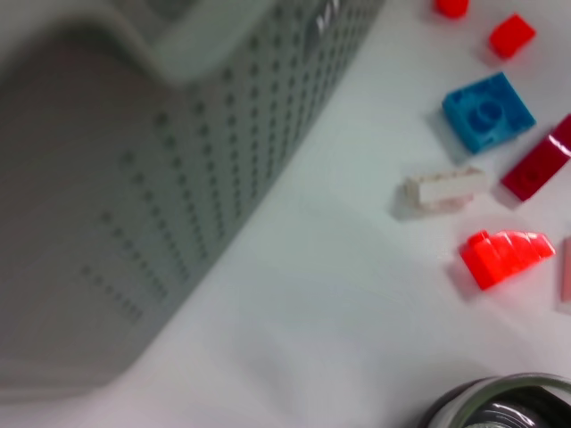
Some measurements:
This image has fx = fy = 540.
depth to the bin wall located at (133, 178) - 0.108 m.
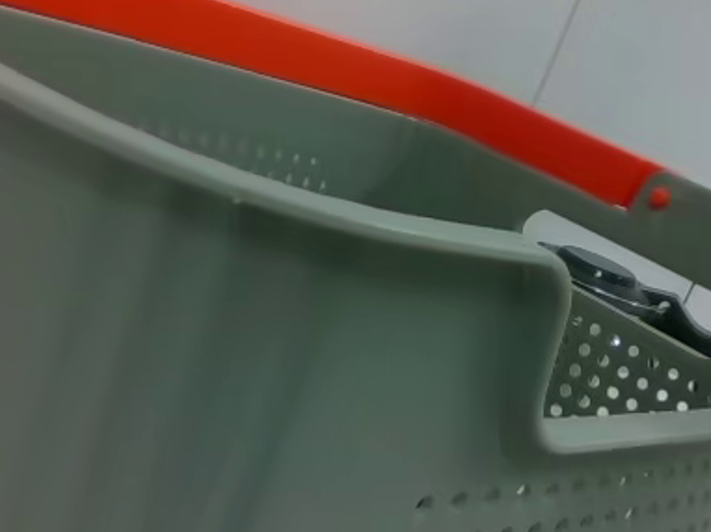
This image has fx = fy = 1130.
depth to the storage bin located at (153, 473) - 0.163 m.
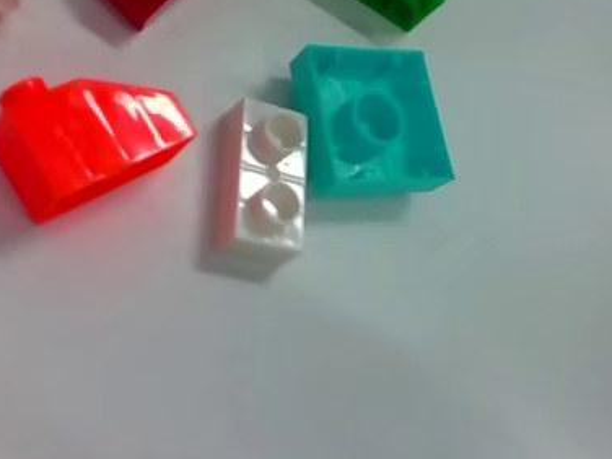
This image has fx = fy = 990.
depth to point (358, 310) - 0.213 m.
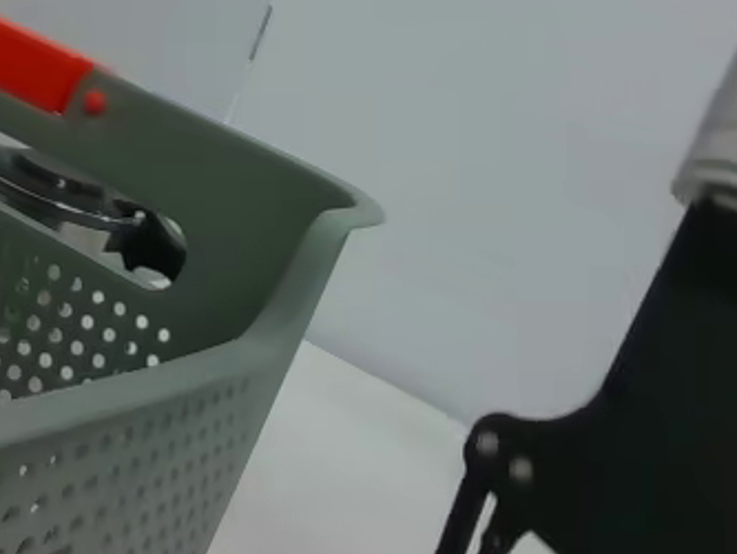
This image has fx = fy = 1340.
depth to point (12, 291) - 0.478 m.
